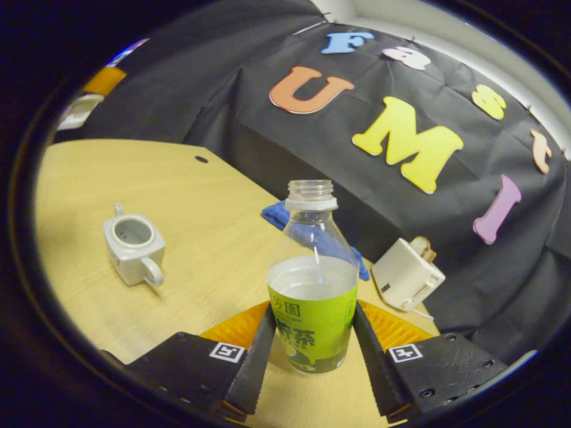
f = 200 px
[request] How far does pixel <249, 108> lie from the point of view of this shot? (in cm) Round it. Write numbers in words.
[reply] seventy-six centimetres
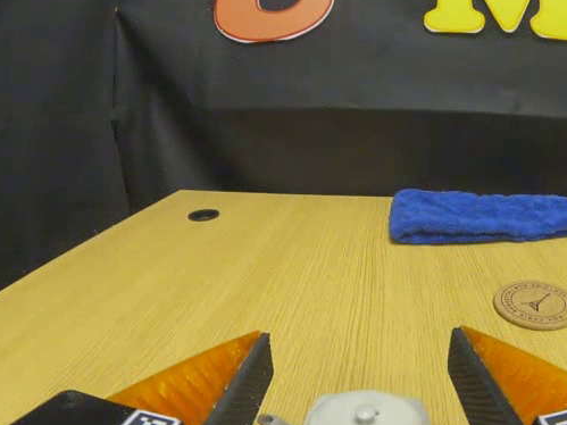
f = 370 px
[request] How far does pixel <168, 233> lie from the point of view of this shot? (in cm) Round it. Write numbers in words.
[reply] fifty-three centimetres
